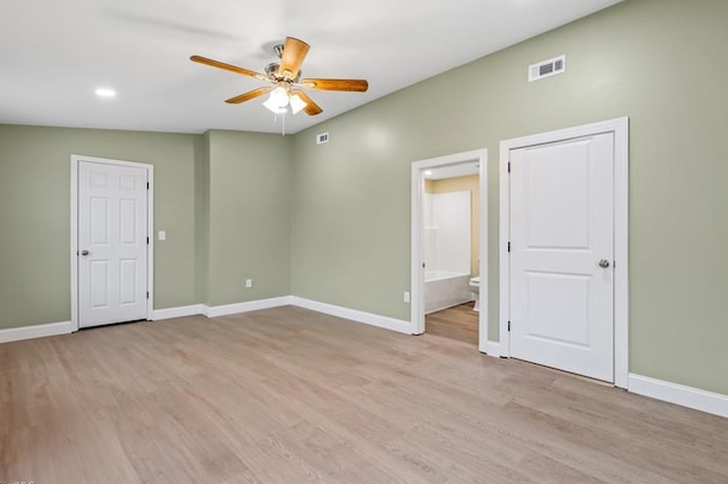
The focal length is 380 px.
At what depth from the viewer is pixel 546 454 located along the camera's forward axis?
2.04 meters

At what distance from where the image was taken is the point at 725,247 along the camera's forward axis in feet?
7.85

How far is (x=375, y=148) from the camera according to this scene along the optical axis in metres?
4.76

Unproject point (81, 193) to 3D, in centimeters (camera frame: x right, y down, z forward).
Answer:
(-366, -62, 487)

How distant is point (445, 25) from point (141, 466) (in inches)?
140

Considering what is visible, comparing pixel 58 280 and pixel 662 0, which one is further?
pixel 58 280

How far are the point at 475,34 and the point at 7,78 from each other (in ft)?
13.9

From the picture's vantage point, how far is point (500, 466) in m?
1.94

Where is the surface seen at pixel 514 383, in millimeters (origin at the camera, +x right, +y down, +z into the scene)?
(1190, 1118, 2968)

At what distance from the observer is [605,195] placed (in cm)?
289

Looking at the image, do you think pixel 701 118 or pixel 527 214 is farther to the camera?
pixel 527 214

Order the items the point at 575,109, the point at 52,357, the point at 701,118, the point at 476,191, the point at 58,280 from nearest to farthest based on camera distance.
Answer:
the point at 701,118 < the point at 575,109 < the point at 52,357 < the point at 58,280 < the point at 476,191

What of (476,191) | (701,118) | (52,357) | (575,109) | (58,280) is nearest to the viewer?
(701,118)

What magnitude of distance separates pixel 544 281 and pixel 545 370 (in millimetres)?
756

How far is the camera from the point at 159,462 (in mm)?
2010

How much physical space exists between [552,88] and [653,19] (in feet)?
2.43

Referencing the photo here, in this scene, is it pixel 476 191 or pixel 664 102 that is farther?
pixel 476 191

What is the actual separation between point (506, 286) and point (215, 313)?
408cm

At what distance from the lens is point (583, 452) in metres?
2.05

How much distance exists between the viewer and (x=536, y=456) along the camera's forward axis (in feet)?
6.65

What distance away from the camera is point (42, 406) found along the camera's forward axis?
8.79ft

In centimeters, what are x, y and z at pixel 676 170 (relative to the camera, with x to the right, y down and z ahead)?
(214, -49, 257)

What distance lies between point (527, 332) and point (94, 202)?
17.9ft
